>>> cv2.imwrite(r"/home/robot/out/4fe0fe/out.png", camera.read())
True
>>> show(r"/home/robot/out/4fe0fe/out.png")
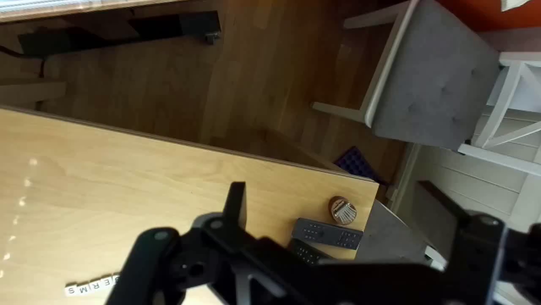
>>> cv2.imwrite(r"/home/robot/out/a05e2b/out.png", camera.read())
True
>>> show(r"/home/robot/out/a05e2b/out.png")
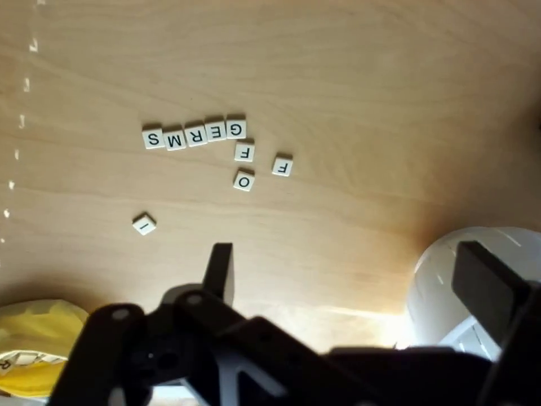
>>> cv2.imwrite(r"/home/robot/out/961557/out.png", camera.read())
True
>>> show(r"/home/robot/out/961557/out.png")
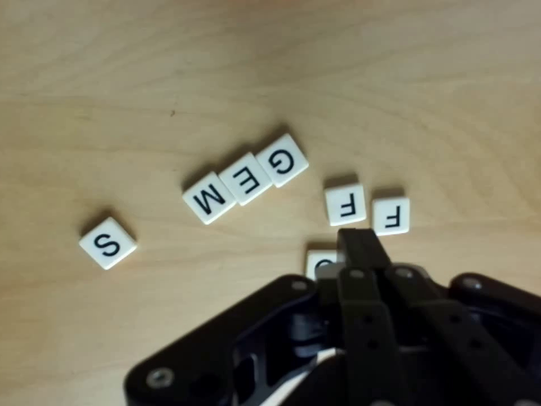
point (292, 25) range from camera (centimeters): 18
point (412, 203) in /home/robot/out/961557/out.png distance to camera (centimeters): 21
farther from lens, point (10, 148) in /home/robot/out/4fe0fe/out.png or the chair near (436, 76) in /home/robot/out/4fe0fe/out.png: chair near (436, 76) in /home/robot/out/4fe0fe/out.png
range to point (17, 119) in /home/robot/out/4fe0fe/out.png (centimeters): 48
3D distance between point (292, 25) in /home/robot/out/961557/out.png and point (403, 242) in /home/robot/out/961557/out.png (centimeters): 12
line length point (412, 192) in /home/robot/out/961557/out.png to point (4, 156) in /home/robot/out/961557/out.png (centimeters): 19
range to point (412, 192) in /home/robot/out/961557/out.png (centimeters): 21
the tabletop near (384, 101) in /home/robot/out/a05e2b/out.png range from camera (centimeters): 41
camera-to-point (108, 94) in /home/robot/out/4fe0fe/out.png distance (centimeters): 120
